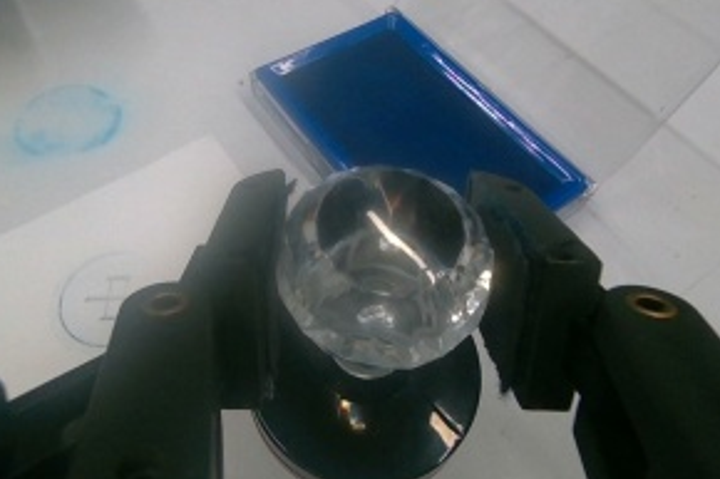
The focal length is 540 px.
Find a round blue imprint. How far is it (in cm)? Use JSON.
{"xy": [68, 122], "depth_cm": 25.3}
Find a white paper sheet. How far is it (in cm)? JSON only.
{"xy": [6, 313], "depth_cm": 20.0}
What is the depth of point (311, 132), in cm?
23.4
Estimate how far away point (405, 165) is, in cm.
22.6
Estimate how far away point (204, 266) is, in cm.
7.7
